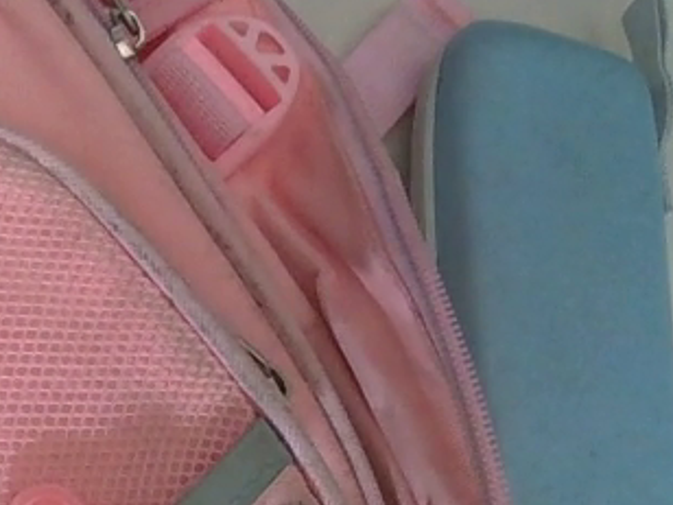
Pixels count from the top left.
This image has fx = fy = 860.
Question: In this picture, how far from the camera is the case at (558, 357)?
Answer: About 24.2 centimetres

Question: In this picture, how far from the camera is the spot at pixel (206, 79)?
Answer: About 20.4 centimetres

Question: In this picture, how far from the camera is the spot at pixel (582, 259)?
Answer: About 25.6 centimetres

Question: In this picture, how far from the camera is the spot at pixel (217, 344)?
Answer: About 15.8 centimetres

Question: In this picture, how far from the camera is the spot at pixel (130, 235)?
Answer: About 15.9 centimetres

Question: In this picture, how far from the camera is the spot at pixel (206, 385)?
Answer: About 15.7 centimetres

